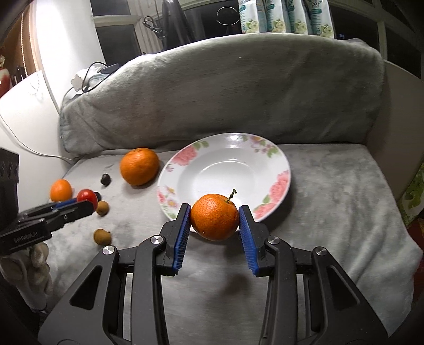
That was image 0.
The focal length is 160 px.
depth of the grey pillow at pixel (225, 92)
234 mm
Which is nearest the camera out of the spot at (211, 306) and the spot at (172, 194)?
the spot at (211, 306)
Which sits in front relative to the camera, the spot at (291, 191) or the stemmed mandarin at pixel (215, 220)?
the stemmed mandarin at pixel (215, 220)
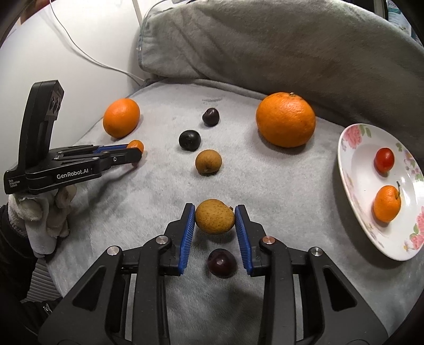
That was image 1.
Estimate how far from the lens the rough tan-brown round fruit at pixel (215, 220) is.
107 mm
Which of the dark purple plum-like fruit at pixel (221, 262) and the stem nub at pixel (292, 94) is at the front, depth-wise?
the dark purple plum-like fruit
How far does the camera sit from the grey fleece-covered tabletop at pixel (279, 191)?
148 mm
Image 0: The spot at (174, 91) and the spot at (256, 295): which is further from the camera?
the spot at (174, 91)
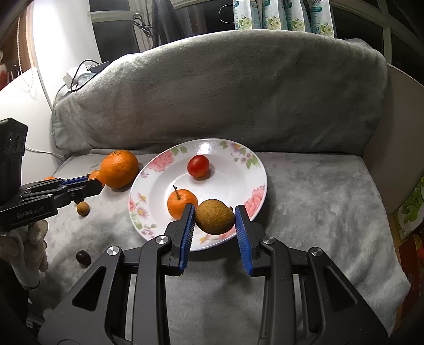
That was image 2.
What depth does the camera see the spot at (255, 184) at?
186 mm
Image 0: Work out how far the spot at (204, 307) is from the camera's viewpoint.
115 mm
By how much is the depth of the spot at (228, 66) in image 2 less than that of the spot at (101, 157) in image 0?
214 mm
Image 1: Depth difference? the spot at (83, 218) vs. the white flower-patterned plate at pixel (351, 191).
52 mm
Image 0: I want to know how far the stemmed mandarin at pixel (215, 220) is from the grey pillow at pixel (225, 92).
200 mm
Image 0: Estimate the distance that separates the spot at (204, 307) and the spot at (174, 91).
293 mm
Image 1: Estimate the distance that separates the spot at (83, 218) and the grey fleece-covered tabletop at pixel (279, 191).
238 mm
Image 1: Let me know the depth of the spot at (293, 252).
71 mm
